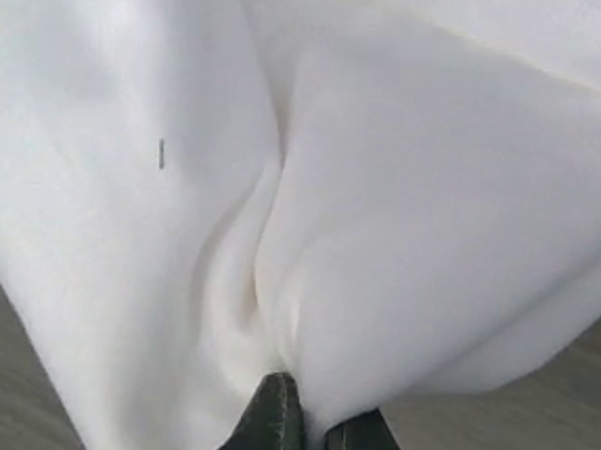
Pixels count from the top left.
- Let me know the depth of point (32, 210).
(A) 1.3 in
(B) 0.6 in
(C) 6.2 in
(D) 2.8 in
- C
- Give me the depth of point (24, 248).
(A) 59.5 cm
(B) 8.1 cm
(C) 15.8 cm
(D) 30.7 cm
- C
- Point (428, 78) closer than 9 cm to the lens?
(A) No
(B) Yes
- A
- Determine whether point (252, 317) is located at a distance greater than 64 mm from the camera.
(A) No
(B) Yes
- B
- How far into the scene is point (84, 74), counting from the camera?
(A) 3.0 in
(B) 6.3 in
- B
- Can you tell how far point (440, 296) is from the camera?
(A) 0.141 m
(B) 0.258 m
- A
